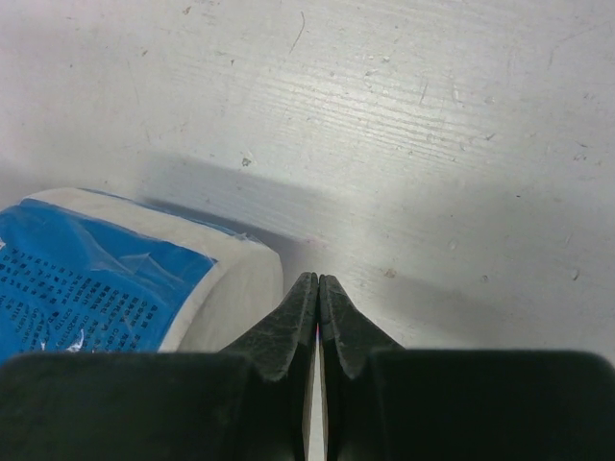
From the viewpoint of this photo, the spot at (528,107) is eighteen centimetres away.
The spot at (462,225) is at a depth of nineteen centimetres.
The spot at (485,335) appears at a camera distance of nineteen centimetres.
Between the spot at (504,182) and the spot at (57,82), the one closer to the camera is the spot at (504,182).
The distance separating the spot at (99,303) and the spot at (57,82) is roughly eighteen centimetres.
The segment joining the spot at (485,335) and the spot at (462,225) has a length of five centimetres.
